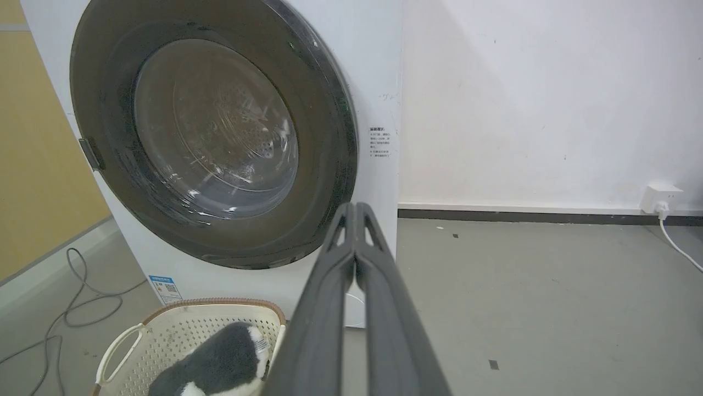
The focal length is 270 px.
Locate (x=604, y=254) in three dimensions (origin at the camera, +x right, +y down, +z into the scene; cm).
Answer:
(80.6, 18.6, 82.8)

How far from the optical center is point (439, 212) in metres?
1.038

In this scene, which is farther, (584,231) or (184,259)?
(584,231)

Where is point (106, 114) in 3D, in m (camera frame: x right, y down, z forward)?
(-0.412, -0.137, 0.440)

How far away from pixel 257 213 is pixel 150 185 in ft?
0.694

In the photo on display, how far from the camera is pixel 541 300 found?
701 millimetres

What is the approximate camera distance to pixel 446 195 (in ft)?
3.290

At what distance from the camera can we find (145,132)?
48.3 cm

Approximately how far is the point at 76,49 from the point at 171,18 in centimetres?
17.2

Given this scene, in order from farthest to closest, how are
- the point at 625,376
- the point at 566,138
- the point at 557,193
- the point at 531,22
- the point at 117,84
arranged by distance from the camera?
the point at 557,193, the point at 566,138, the point at 531,22, the point at 625,376, the point at 117,84

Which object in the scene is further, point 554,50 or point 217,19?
point 554,50

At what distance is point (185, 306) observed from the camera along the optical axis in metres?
0.567

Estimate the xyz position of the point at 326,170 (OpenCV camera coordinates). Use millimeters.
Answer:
(-36, -38, 406)

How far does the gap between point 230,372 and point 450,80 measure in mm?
911

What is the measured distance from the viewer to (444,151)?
925mm

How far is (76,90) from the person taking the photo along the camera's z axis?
414 millimetres

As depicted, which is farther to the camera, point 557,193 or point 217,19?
point 557,193

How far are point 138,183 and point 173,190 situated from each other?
6.0 centimetres

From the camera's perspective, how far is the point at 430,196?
1.016 metres

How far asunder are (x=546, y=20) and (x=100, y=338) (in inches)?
57.35

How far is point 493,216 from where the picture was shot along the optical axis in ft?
3.312

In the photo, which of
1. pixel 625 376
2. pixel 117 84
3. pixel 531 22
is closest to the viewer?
pixel 117 84

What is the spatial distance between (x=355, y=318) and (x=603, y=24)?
3.295 feet
